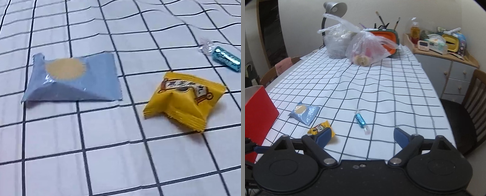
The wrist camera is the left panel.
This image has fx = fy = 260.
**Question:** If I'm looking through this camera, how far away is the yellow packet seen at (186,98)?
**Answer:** 19.5 cm from the camera.

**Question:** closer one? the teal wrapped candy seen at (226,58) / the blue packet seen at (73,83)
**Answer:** The nearer one is the blue packet.

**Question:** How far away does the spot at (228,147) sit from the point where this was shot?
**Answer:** Its depth is about 19.5 cm.

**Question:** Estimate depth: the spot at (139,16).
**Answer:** I'd estimate 33.6 cm.

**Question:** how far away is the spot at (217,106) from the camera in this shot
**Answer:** Roughly 22.5 cm from the viewpoint.

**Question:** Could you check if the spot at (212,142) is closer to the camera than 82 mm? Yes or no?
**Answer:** No.

